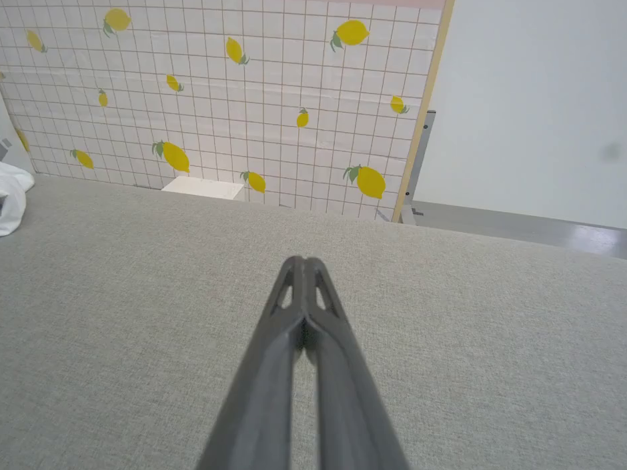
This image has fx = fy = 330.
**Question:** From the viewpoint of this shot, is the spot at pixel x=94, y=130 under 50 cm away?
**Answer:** no

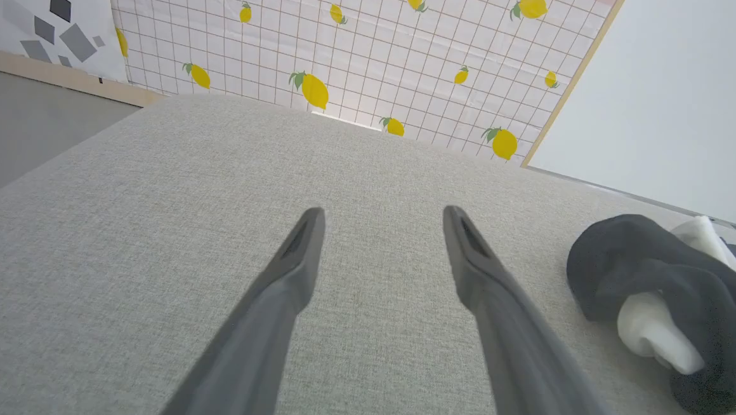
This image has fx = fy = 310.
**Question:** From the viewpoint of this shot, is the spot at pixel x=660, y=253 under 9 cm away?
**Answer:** no

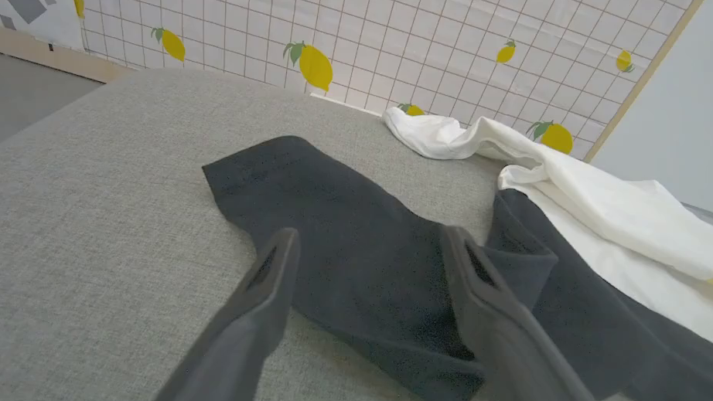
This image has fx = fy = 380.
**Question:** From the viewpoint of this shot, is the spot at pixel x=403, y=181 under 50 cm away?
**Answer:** yes

